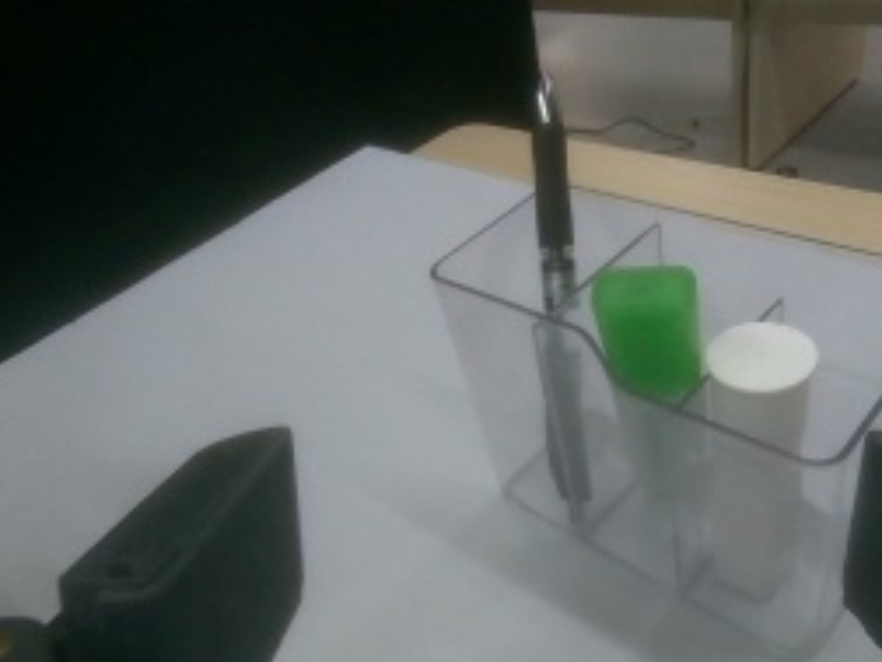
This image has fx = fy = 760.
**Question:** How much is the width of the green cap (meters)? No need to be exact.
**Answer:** ~0.02 m

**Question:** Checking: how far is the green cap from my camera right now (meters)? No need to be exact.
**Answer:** ~0.17 m

